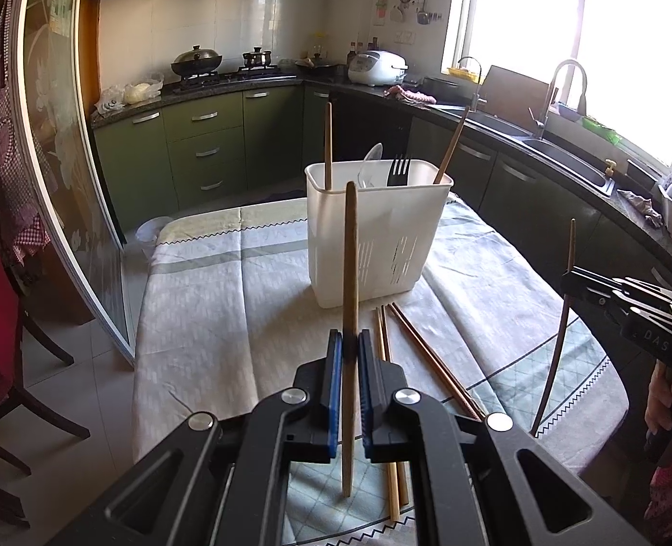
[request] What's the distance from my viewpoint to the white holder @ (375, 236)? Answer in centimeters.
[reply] ~29 cm.
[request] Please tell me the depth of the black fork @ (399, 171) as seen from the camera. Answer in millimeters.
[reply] ~316 mm.
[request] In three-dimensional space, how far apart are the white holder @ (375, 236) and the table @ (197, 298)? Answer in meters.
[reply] ~0.24 m.
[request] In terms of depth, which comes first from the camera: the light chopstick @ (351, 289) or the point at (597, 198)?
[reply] The light chopstick @ (351, 289).
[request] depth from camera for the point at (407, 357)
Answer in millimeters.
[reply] ~311 mm.
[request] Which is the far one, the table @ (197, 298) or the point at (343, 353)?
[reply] The table @ (197, 298).
